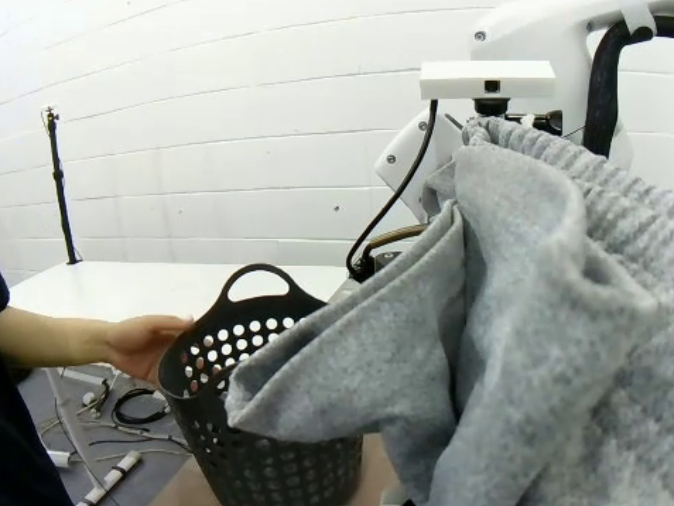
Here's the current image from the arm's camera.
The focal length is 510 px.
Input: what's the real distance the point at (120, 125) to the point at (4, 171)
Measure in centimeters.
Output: 92.9 centimeters.
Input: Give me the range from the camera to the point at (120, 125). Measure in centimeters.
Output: 198.7 centimeters.
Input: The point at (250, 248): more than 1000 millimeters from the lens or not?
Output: Yes.
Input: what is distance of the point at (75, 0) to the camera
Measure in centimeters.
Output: 188.2 centimeters.
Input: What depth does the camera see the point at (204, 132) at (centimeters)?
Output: 187.3 centimeters.
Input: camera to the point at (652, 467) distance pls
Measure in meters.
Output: 0.066 meters.
